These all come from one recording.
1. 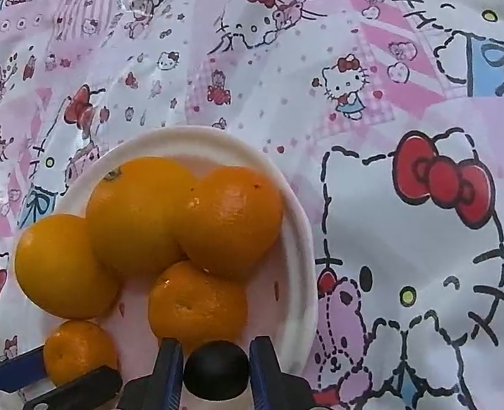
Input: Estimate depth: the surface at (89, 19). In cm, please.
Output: 33.8 cm
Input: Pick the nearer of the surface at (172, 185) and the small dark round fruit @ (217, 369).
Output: the small dark round fruit @ (217, 369)
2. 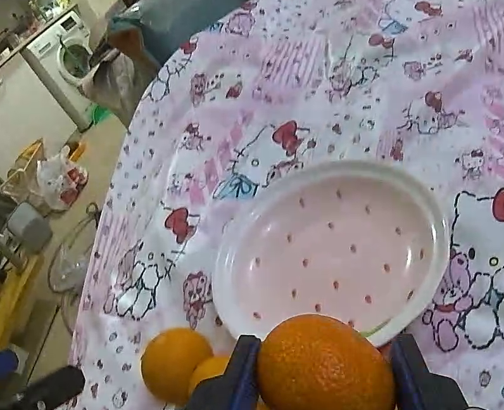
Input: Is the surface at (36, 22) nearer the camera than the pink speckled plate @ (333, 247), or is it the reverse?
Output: the pink speckled plate @ (333, 247)
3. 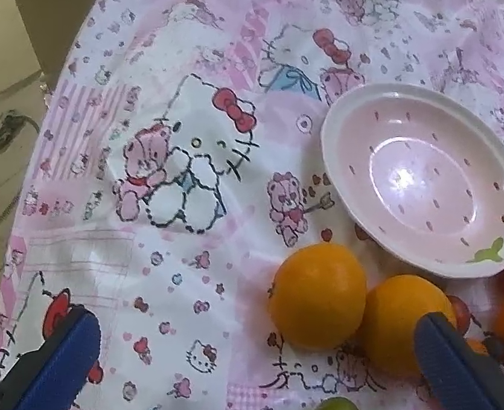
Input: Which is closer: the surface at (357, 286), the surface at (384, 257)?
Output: the surface at (357, 286)
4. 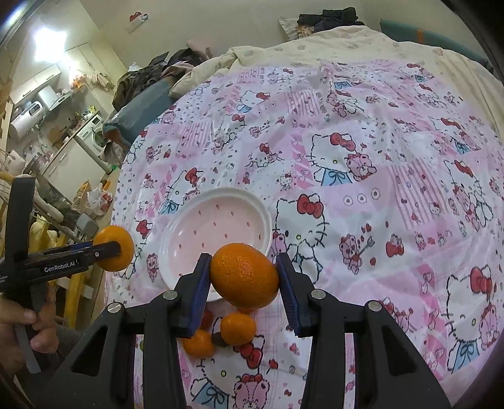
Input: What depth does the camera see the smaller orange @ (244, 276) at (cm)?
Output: 9.5 cm
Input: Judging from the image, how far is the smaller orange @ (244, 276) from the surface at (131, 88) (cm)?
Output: 101.2 cm
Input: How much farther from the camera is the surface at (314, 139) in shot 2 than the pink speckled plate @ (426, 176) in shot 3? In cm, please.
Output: 12.2 cm
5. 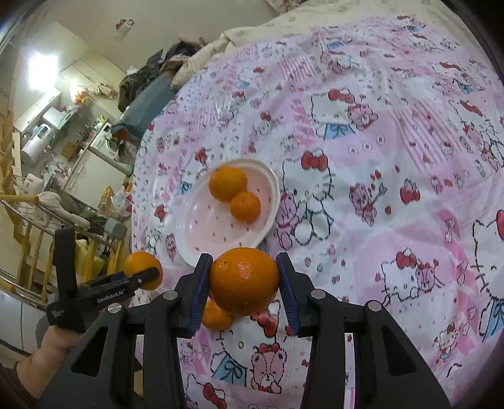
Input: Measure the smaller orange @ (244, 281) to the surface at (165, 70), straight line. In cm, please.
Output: 104.2 cm
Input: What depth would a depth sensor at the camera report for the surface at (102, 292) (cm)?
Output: 15.3 cm
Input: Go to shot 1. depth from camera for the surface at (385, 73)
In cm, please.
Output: 16.0 cm
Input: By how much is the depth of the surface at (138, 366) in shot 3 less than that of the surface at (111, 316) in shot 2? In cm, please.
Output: 19.0 cm
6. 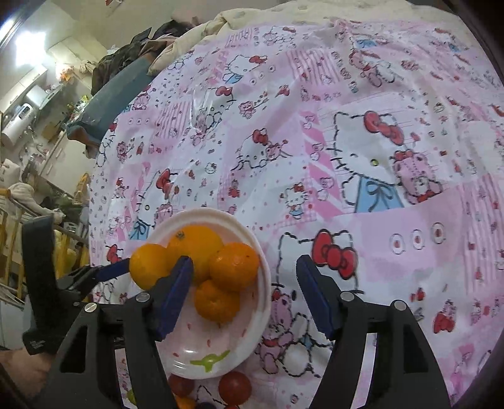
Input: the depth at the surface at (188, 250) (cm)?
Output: 17.6 cm
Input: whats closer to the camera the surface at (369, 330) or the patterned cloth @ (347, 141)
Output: the surface at (369, 330)
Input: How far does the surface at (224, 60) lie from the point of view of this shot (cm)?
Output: 36.3 cm
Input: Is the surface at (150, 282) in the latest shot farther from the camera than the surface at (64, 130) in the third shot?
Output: no
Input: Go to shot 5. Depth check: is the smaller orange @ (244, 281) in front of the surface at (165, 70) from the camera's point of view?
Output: yes
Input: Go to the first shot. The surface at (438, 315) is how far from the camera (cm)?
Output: 11.4 cm
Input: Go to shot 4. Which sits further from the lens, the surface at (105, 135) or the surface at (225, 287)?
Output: the surface at (105, 135)
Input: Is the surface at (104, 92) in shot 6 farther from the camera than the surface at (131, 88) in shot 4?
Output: no
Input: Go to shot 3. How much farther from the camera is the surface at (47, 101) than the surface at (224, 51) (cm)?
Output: 66.0 cm
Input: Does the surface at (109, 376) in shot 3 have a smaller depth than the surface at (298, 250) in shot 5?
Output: yes
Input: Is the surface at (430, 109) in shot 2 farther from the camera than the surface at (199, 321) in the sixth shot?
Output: yes
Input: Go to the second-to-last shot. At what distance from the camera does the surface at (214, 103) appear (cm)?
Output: 51.8 cm
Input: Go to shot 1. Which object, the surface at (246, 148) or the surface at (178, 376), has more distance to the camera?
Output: the surface at (246, 148)
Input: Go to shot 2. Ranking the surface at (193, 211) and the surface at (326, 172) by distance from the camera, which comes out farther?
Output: the surface at (193, 211)
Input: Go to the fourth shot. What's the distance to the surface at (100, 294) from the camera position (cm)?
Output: 104.1 cm
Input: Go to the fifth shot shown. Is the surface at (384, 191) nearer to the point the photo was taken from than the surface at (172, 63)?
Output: yes
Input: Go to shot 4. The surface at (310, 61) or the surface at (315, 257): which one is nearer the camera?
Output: the surface at (315, 257)
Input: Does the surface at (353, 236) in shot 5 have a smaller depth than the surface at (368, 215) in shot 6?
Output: no
